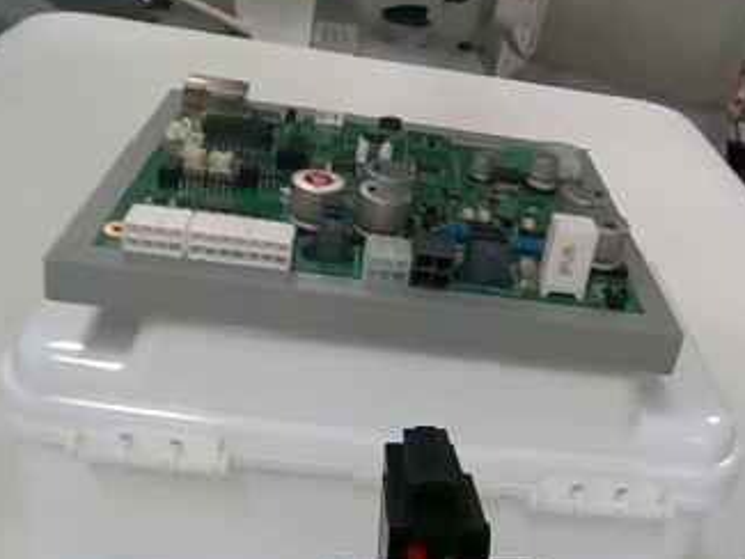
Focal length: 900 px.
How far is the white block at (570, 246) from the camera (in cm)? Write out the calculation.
Physical size ≈ 2.5 cm
Opposite edges: (561, 293), (576, 217)
Size in the image = √((576 - 561)² + (293 - 217)²) = 77 px
Depth = focal length × physical size / size in the image = 900 × 2.5 / 77 = 29.2 cm
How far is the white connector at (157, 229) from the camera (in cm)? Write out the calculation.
Physical size ≈ 1.8 cm
Opposite edges: (125, 227), (187, 232)
Size in the image = √((187 - 125)² + (232 - 227)²) = 62 px
Depth = focal length × physical size / size in the image = 900 × 1.8 / 62 = 26.1 cm
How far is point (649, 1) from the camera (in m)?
1.85
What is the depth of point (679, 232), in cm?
72.0
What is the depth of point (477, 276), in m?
0.29
